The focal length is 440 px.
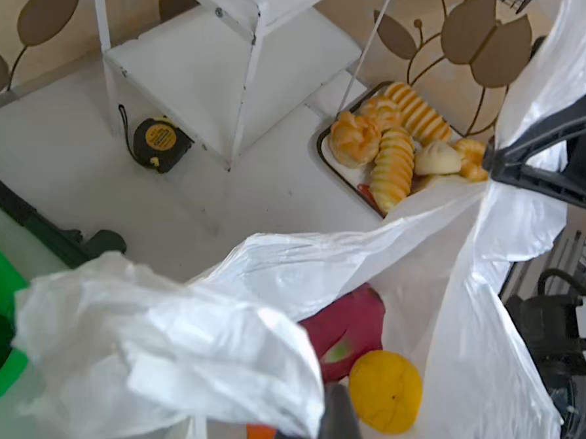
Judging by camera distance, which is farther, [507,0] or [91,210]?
[91,210]

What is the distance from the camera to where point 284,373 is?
0.095 metres

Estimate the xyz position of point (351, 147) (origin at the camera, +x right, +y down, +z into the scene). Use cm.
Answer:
(9.5, -11.0, 68.8)

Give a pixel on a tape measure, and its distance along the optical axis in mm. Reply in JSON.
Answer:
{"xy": [157, 140], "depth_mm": 618}

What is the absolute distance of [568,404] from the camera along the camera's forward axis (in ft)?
1.974

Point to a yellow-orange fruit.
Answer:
(385, 390)

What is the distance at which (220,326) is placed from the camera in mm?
95

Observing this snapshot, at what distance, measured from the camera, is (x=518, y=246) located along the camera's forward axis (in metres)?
0.216

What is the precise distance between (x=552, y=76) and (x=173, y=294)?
0.147 m

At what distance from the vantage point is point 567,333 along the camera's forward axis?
0.491 m

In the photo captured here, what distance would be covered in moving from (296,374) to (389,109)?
697 mm

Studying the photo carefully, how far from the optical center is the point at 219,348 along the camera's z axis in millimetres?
95

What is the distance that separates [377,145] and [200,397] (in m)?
0.652

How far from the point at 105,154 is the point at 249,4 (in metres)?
0.392

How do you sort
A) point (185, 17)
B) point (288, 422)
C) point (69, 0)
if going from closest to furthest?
point (288, 422)
point (185, 17)
point (69, 0)

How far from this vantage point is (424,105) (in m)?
0.770

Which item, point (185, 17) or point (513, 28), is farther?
point (513, 28)

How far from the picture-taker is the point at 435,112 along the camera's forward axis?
0.765 meters

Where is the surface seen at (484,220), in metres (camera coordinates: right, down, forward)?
(0.091, 0.000, 0.201)

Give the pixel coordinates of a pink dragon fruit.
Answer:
(347, 322)
